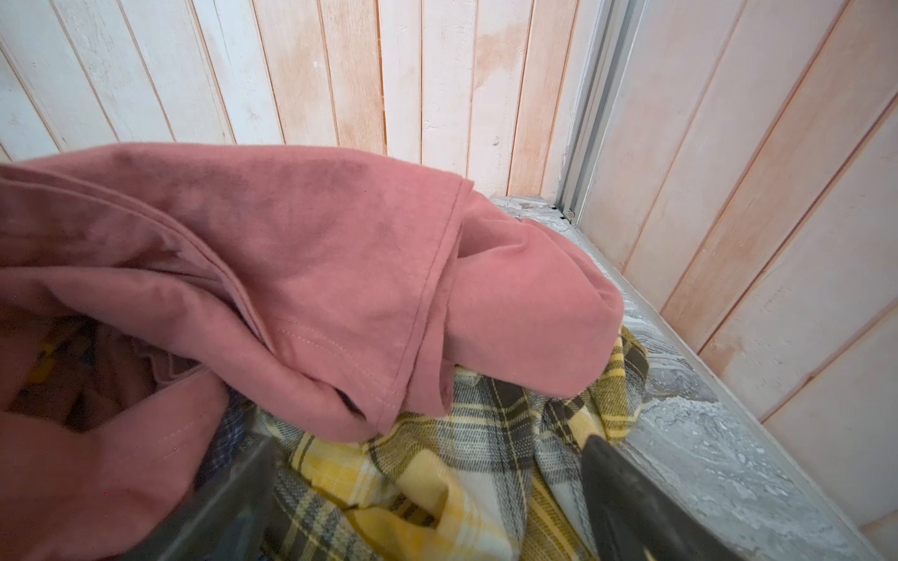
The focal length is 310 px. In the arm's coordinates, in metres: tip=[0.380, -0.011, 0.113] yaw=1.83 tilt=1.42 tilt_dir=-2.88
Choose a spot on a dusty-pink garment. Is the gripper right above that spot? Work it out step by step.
Dusty-pink garment: at (329, 271)
Where the gripper would land: (431, 522)
Gap right in the image ~ -0.041 m
Gap up in the image ~ 0.057 m
Image right, in the arm's axes = (cos(yaw), sin(yaw)) = (cos(1.83), sin(1.83)) = (-0.256, 0.967)
Image up, in the arm's axes = (-sin(yaw), cos(yaw)) = (-0.967, -0.256)
Move = gap right * image right + gap up * image up = -0.041 * (-0.256, 0.967) + 0.057 * (-0.967, -0.256) = (-0.045, -0.054) m
Target = tip + move = (0.380, -0.011) + (-0.045, -0.054) = (0.335, -0.065) m
Distance to move = sqrt((-0.045)**2 + (-0.054)**2) = 0.070 m
Lined up (within 0.02 m)? 0.070 >= 0.02, so no
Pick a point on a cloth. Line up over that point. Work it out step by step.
Cloth: at (466, 485)
Where the gripper would land: (431, 522)
Gap right in the image ~ 0.014 m
Gap up in the image ~ 0.011 m
Image right, in the arm's axes = (cos(yaw), sin(yaw)) = (cos(1.83), sin(1.83)) = (-0.256, 0.967)
Image up, in the arm's axes = (-sin(yaw), cos(yaw)) = (-0.967, -0.256)
Move = gap right * image right + gap up * image up = 0.014 * (-0.256, 0.967) + 0.011 * (-0.967, -0.256) = (-0.014, 0.011) m
Target = tip + move = (0.380, -0.011) + (-0.014, 0.011) = (0.366, 0.000) m
Distance to move = sqrt((-0.014)**2 + 0.011**2) = 0.018 m
Lined up to begin with (within 0.02 m)? 0.018 < 0.02, so yes
